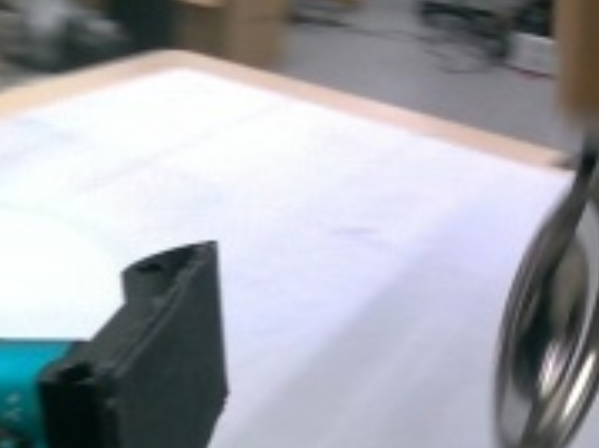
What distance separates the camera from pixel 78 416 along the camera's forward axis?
0.233 feet

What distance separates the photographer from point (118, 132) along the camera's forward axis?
55.7 centimetres

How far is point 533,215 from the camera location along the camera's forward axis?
0.484 m

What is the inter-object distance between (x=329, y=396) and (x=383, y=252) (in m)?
0.134

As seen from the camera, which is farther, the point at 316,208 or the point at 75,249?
the point at 316,208

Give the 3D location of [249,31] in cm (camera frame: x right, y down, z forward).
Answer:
(-17.7, -71.4, 277.9)

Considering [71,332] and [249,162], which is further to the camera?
[249,162]

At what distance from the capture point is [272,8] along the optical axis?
2883 mm

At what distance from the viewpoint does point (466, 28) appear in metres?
3.701

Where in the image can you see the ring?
[563, 309]

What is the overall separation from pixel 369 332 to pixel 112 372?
0.289 m

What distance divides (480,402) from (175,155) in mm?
301

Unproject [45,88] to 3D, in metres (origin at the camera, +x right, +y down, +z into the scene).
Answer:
(-0.205, -0.110, 0.626)

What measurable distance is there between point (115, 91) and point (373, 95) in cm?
212.5

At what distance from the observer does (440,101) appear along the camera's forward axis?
2.702 metres

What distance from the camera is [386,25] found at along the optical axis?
146.33 inches

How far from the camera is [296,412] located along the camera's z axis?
0.987 feet

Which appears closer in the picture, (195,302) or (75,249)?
(195,302)
